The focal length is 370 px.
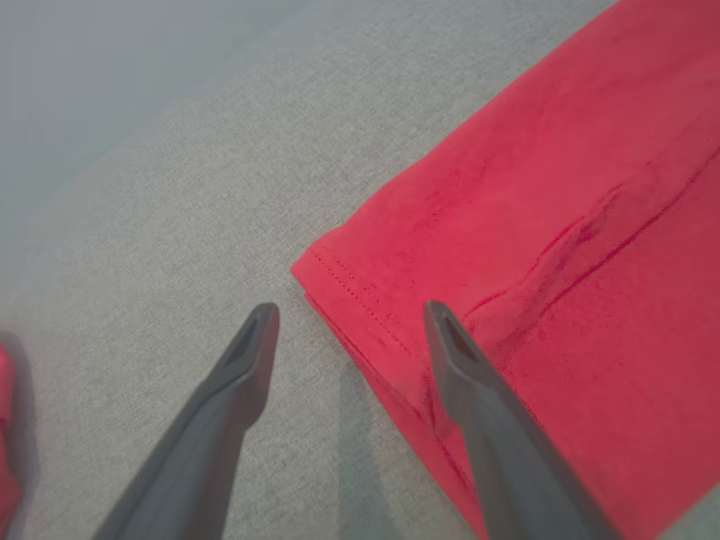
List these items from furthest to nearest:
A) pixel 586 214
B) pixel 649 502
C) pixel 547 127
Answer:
pixel 547 127
pixel 586 214
pixel 649 502

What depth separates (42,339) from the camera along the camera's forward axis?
0.215 metres

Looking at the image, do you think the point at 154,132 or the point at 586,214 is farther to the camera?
the point at 154,132

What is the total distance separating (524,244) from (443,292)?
0.113ft

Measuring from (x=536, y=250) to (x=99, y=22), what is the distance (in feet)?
2.022

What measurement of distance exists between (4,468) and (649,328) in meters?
0.275

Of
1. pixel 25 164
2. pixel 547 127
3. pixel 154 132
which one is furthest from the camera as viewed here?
pixel 25 164

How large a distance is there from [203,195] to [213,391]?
18.4 centimetres

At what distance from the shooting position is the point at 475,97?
0.194 m

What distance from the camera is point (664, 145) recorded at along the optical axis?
140mm

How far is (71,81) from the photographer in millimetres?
494

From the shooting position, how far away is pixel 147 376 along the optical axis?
0.572 ft

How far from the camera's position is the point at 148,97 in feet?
1.779

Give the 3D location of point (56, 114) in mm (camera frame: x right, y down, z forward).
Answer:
(-423, -218, 506)

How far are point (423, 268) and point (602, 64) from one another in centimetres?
12.8

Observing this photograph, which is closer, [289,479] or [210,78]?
[289,479]

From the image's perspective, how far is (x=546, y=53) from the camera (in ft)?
0.632

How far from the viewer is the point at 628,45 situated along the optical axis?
0.169 meters

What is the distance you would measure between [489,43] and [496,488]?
22.8cm

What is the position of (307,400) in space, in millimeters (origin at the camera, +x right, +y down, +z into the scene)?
(-21, 53, 146)

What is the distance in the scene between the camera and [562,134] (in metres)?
0.160

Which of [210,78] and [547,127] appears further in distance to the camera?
[210,78]

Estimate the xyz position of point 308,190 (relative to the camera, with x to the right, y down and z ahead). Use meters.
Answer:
(-0.027, -0.042, 0.199)
